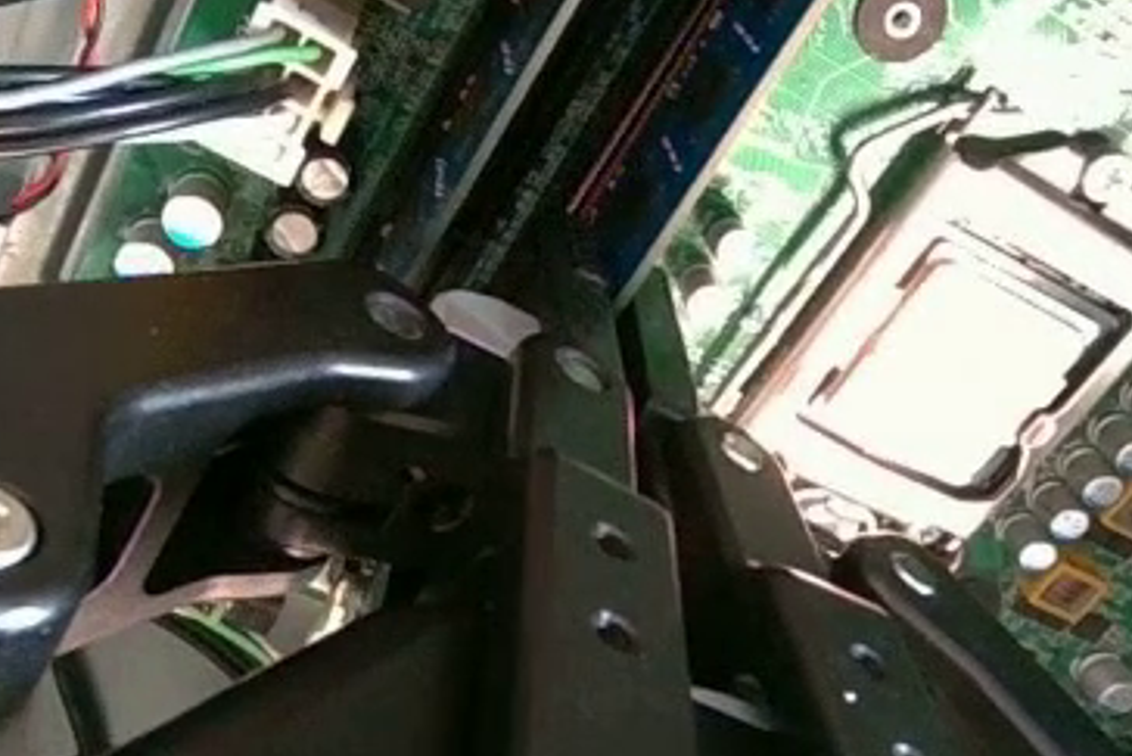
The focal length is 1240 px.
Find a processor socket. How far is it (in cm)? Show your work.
Position in the image: (978, 318)
Opposite edges: (822, 487), (1081, 205)
Span in the image = sqrt((1081 - 822)**2 + (487 - 205)**2) = 383 px
True span ~ 5.5 cm
Depth = focal length * true span / span in the image = 1240 * 5.5 / 383 = 17.8 cm
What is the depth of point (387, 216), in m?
0.162
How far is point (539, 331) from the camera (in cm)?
13.2
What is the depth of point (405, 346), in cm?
11.3
